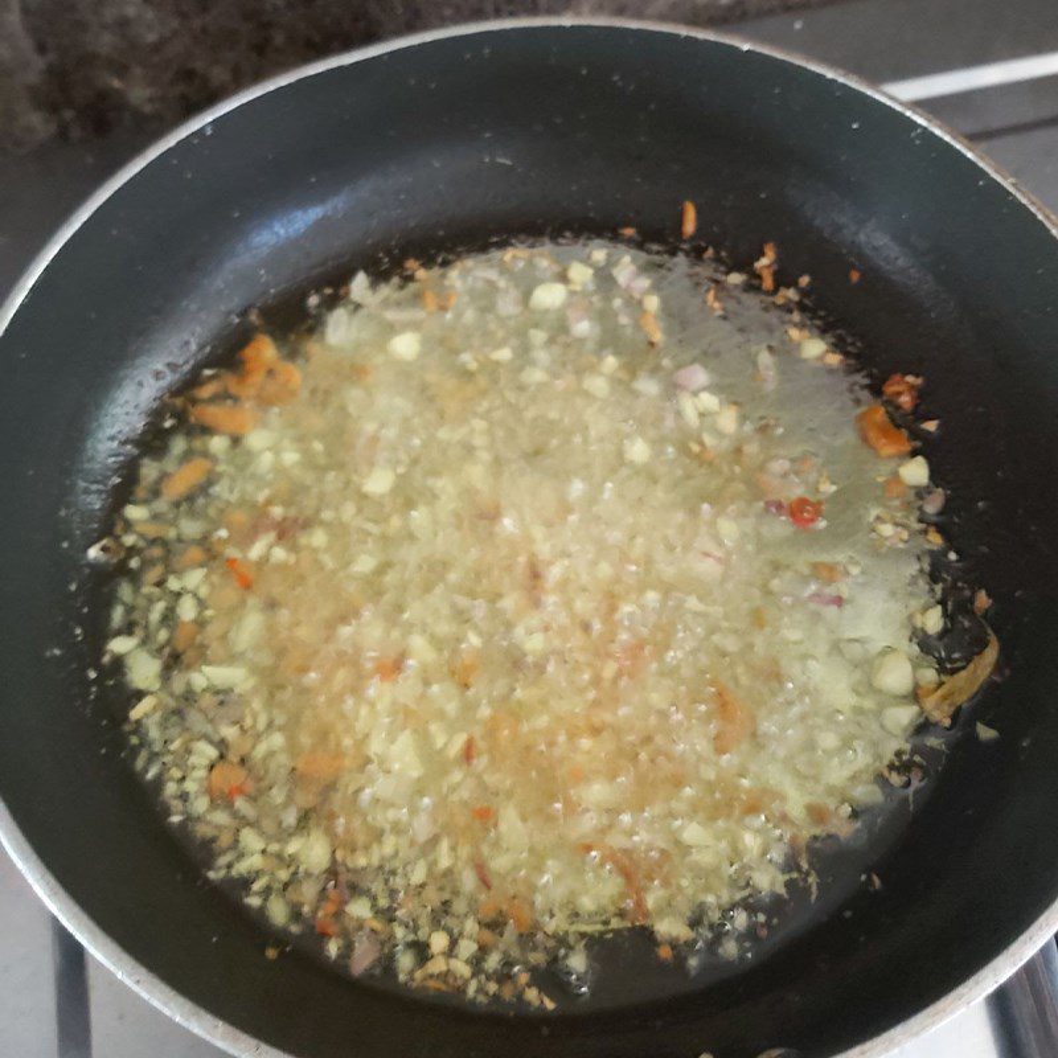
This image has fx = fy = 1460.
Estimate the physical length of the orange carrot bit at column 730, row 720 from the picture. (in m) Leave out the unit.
0.014
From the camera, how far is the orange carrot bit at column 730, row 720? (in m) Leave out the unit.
0.313
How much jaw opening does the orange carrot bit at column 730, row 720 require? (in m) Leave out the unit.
0.008
